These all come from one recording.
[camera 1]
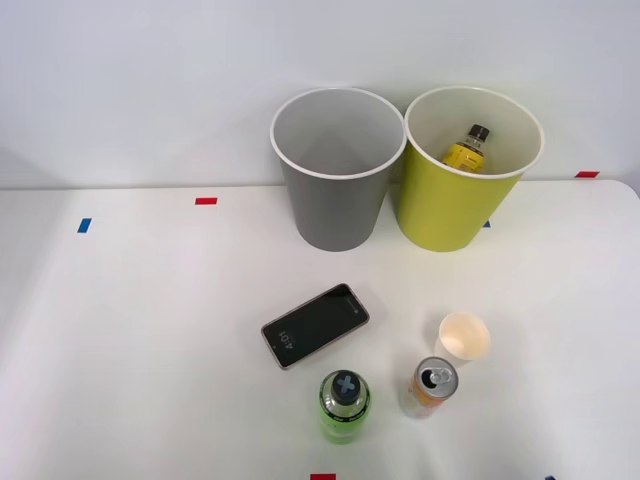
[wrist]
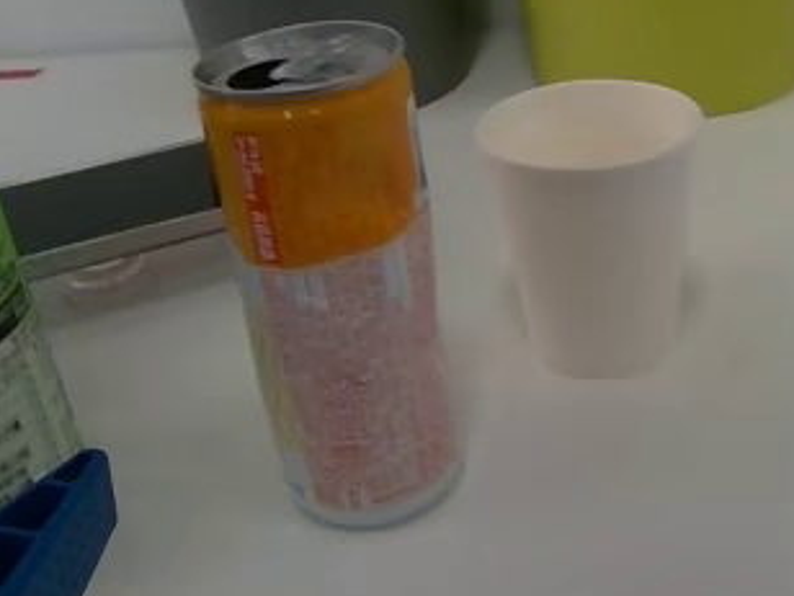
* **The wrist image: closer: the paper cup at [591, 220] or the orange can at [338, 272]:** orange can
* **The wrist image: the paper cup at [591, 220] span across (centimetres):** 6
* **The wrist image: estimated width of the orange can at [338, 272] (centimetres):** 5
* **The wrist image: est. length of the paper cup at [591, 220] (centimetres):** 10
